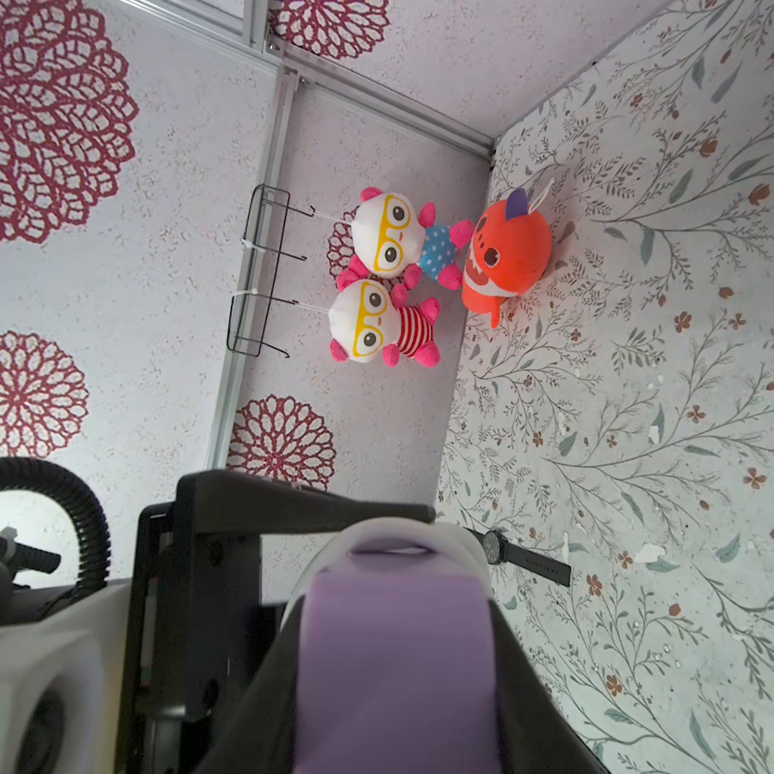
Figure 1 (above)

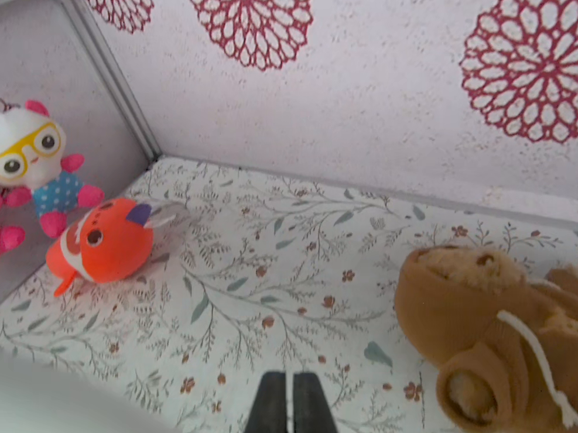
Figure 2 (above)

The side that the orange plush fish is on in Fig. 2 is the left.
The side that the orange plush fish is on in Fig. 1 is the right.
